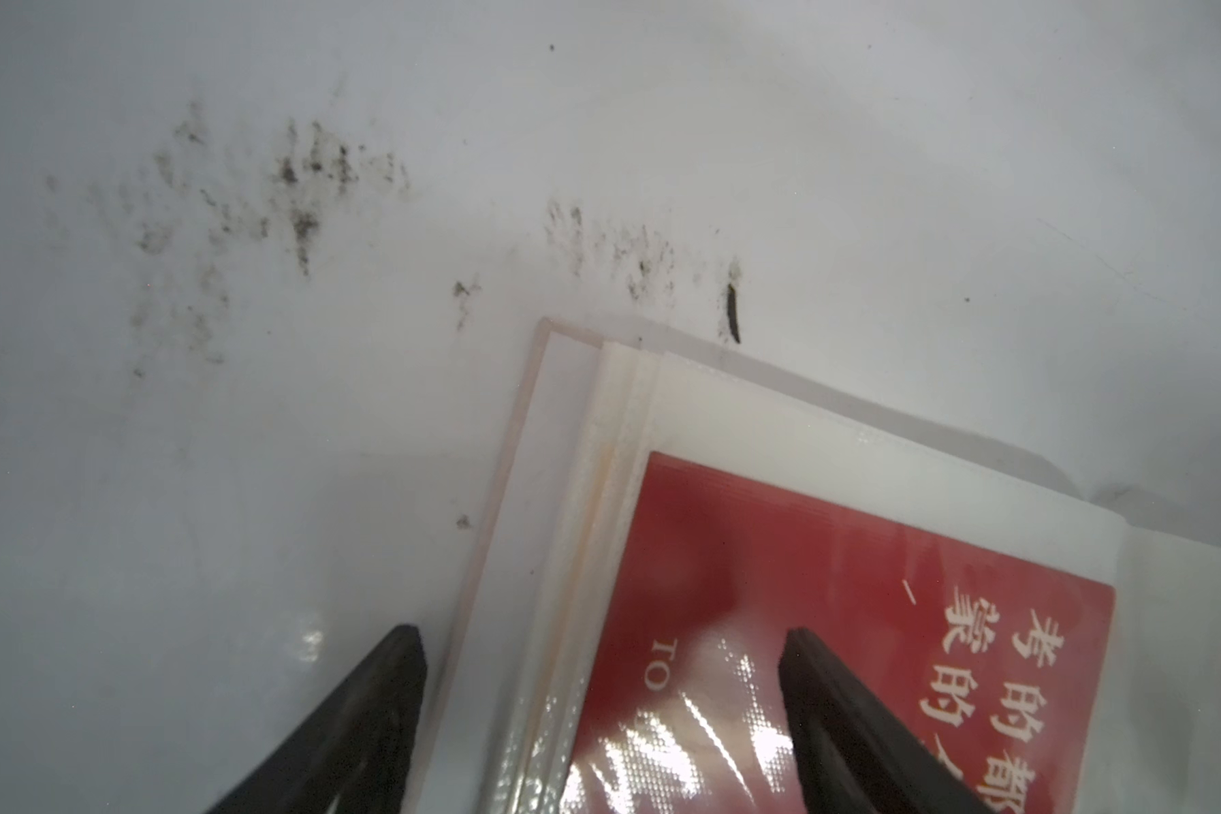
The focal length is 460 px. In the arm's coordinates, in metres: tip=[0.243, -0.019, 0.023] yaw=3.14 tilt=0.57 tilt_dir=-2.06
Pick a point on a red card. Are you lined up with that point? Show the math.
Red card: at (817, 551)
Where the gripper would land: (609, 645)
Offset right in the picture ≈ 0.054 m
Offset up in the picture ≈ 0.014 m
Picture right, in the arm's axes = (cos(yaw), sin(yaw)) = (cos(3.14), sin(3.14)) = (-1.000, 0.002)
Picture up, in the arm's axes = (-sin(yaw), cos(yaw)) = (-0.002, -1.000)
Move = offset right × picture right + offset up × picture up = 0.054 × (-1.000, 0.002) + 0.014 × (-0.002, -1.000) = (-0.054, -0.014) m
Target = tip + move = (0.243, -0.019) + (-0.054, -0.014) = (0.189, -0.033) m
Distance to move = √((-0.054)² + (-0.014)²) = 0.056 m
Lined up (within 0.02 m)? 0.056 ≥ 0.02, so no
